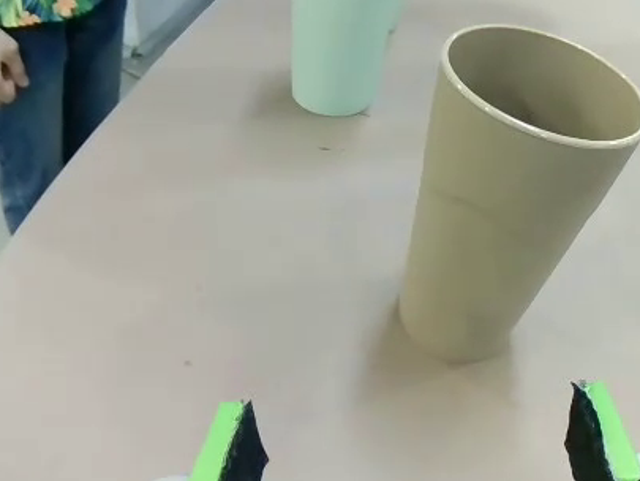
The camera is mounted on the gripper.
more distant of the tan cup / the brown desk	the brown desk
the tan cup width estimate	7 cm
